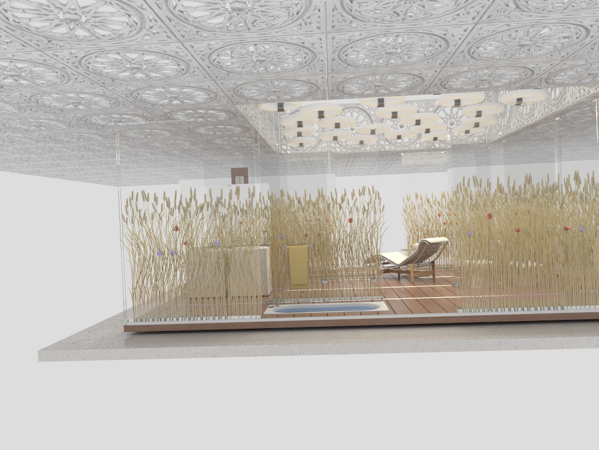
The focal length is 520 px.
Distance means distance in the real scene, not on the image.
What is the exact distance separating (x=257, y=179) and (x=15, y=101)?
4.07 meters

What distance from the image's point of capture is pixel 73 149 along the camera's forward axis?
33.4 feet

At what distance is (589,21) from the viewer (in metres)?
4.27

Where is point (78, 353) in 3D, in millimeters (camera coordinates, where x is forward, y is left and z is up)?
(6141, 2621, -1520)

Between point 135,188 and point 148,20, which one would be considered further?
point 135,188

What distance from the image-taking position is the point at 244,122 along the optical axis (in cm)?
665

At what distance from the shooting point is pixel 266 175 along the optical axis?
790 cm

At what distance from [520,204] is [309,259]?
3071mm

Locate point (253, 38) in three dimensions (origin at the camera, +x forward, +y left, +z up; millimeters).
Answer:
(4324, 383, 1548)

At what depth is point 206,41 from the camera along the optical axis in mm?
4332

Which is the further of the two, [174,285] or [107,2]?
[174,285]

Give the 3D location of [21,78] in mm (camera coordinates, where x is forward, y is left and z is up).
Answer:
(5203, 2790, 1464)

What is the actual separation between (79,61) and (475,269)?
501cm

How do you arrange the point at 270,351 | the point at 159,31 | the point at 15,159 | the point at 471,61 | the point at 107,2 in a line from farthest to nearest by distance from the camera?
the point at 15,159, the point at 270,351, the point at 471,61, the point at 159,31, the point at 107,2

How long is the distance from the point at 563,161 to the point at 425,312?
99.7 inches

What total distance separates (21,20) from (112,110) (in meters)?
3.11

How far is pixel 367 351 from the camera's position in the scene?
593 centimetres

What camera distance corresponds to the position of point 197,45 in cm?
442

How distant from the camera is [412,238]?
11.5 meters

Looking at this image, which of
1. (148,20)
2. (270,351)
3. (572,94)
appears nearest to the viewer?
(148,20)

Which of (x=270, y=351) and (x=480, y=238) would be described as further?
(x=480, y=238)

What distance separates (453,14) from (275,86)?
2.42 metres

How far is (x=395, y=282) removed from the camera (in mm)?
9755
